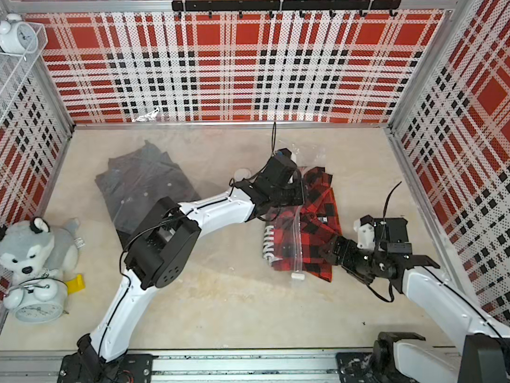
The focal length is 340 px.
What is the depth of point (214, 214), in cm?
63.0
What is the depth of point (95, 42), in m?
1.028
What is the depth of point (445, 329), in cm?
51.3
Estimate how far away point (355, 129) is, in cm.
125.0
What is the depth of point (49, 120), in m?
1.166
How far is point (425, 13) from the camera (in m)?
0.964
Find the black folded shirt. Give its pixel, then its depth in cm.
(133, 177), 102.1 cm
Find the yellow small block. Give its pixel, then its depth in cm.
(78, 284), 85.9 cm
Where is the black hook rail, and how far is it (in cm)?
(239, 6), 90.4 cm
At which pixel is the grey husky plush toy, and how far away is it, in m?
(32, 248), 0.739 m
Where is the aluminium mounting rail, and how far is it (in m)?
(177, 374), 0.760 m
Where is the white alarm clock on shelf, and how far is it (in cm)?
(14, 35), 81.0 cm
